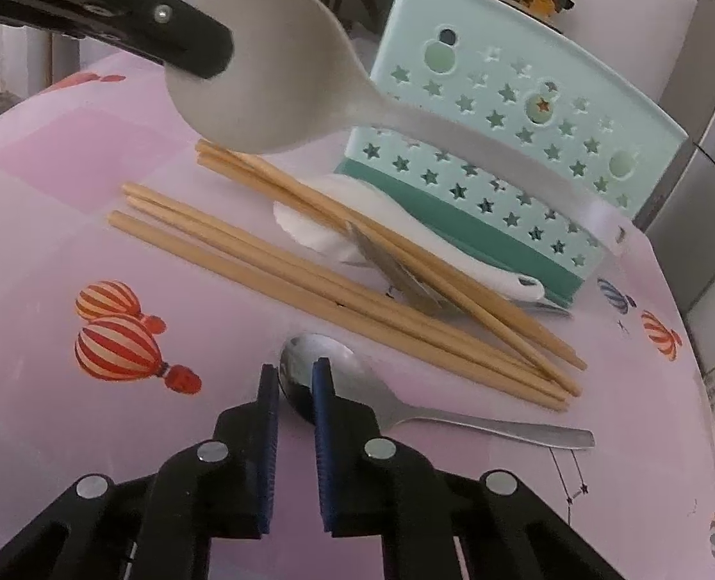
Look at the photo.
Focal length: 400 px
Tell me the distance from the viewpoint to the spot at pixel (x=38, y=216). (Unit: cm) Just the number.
13.8

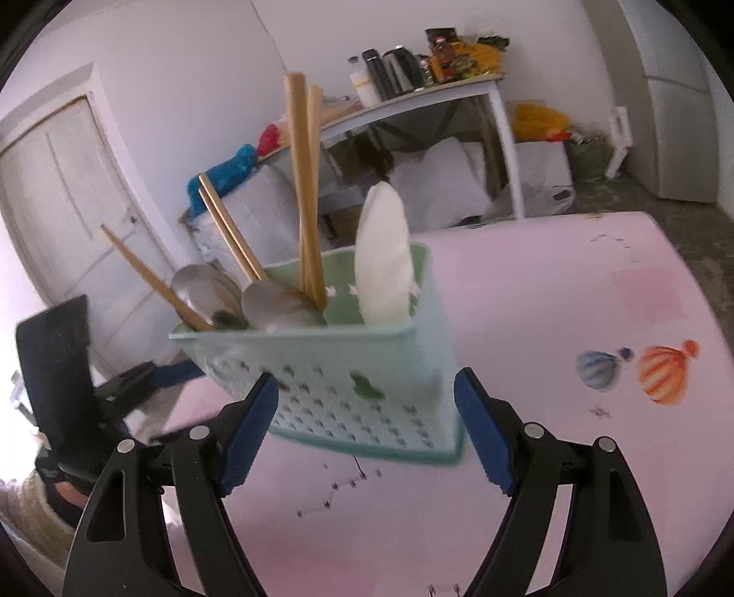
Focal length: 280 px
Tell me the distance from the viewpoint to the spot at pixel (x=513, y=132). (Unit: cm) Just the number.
139.0

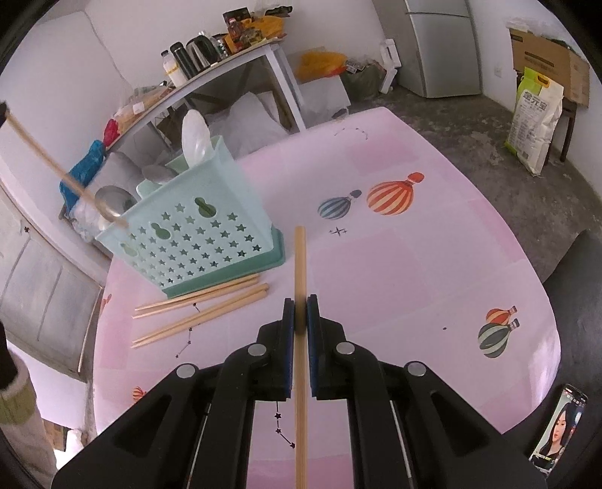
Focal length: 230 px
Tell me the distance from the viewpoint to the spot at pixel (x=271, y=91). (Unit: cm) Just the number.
128.9

